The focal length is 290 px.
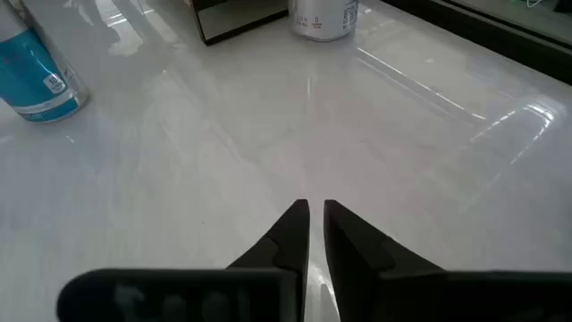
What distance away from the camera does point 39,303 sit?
136 mm

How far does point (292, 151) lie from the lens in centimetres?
18.4

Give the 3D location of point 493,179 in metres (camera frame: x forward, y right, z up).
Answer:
(0.158, 0.112, -0.009)

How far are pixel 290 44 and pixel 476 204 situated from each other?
20.0cm

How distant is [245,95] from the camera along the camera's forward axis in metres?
0.224

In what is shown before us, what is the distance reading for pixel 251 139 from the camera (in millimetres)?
194

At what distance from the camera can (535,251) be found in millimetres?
132

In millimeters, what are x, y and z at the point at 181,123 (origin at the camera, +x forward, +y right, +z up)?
(209, -79, 28)

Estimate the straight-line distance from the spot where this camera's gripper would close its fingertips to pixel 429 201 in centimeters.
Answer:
7.7

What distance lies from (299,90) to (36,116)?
0.202 m

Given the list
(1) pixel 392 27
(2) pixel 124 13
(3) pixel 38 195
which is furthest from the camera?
(2) pixel 124 13

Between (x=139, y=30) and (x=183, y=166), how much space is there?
208 millimetres

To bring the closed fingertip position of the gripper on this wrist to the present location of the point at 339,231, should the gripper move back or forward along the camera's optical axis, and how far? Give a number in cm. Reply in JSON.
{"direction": "back", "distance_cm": 2.6}

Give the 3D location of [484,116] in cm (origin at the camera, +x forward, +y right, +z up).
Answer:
(19.0, 12.9, 3.1)

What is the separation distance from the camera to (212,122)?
0.680 feet

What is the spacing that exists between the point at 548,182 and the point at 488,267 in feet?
0.216

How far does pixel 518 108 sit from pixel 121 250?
25.8cm

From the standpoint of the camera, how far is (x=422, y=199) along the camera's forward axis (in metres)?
0.155

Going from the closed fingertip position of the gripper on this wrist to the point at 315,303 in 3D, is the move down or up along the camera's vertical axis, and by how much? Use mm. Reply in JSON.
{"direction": "down", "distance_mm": 43}

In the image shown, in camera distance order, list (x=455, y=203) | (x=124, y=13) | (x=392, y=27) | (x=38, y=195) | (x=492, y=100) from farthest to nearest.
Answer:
1. (x=124, y=13)
2. (x=392, y=27)
3. (x=492, y=100)
4. (x=38, y=195)
5. (x=455, y=203)

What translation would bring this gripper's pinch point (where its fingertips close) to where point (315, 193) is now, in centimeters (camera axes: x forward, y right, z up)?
(5.4, 0.4, 0.1)

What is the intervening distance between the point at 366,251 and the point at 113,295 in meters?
0.051

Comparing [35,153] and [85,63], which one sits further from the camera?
[85,63]

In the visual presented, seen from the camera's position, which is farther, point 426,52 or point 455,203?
point 426,52

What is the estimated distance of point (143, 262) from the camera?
0.145 meters

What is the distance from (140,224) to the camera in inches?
6.27

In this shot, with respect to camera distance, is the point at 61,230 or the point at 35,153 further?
the point at 35,153
